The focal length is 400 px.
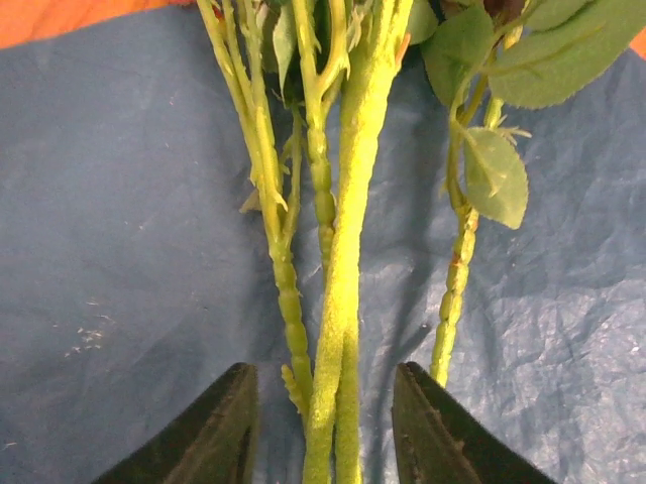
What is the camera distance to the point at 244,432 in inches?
3.37

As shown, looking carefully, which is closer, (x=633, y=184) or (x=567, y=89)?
(x=567, y=89)

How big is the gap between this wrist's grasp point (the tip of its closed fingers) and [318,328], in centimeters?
2.6

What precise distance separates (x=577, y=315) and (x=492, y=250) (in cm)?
3.3

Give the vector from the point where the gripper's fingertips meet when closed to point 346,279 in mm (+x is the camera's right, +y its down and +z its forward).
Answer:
(5, -26, 3)

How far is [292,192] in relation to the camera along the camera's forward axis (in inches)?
4.45

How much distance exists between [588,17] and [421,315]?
0.089 m

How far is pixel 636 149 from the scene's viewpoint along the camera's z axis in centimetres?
13.5

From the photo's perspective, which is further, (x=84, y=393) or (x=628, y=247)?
(x=628, y=247)

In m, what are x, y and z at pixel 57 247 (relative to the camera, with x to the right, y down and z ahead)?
(-0.076, 0.001, 0.114)

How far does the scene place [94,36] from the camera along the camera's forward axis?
0.415 feet

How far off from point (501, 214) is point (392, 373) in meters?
0.056

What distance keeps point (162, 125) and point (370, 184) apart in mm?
70

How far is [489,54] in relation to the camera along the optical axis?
115 mm

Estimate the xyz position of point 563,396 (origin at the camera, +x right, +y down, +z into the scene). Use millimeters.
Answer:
(76, 48, 122)

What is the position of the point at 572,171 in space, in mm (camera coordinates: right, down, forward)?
(88, -25, 135)

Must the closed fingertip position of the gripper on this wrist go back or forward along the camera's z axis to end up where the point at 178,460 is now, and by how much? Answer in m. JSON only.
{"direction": "back", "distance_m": 0.041}

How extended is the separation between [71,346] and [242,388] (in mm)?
61

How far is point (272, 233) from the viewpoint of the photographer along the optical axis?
109mm

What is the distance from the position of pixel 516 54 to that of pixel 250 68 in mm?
74

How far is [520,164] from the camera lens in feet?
0.351

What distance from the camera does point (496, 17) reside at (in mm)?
118

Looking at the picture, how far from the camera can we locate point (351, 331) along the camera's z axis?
0.326 ft

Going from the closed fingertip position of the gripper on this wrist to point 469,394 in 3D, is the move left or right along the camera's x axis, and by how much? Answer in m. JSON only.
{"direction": "right", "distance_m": 0.045}

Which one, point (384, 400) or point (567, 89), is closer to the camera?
point (567, 89)
